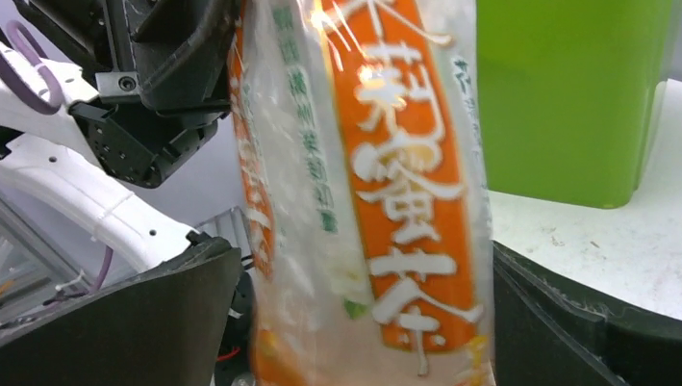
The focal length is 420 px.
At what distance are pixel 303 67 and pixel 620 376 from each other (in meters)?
0.075

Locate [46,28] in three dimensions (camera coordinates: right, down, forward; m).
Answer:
(-0.177, -0.099, 0.258)

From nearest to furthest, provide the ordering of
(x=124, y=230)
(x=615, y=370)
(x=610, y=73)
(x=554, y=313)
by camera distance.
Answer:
(x=615, y=370) → (x=554, y=313) → (x=610, y=73) → (x=124, y=230)

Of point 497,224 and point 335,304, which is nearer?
point 335,304

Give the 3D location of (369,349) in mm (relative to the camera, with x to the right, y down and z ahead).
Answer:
(6, 34, 90)

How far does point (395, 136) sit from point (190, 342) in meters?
0.081

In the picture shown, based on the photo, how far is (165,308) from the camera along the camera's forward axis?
0.099 metres

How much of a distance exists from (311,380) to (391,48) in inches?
3.09

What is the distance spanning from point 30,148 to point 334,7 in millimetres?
466

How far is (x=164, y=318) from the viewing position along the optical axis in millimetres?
99

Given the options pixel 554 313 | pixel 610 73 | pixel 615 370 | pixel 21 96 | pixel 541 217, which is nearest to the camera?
pixel 615 370

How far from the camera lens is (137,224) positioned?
0.442 m

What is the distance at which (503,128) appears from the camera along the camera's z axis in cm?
51.4

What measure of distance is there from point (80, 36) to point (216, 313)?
0.617 feet

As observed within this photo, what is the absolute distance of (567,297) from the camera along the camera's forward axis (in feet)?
0.287

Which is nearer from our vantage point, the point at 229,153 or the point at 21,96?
the point at 21,96

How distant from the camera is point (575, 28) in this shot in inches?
15.11

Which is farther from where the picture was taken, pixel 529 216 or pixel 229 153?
pixel 229 153

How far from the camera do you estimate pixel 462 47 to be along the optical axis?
8.0 cm

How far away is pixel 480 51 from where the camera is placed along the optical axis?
1.506 feet

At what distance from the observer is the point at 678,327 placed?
0.069m

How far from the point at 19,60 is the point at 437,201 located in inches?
15.81

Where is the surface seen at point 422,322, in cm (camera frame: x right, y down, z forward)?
(1.7, 2.6, 8.3)
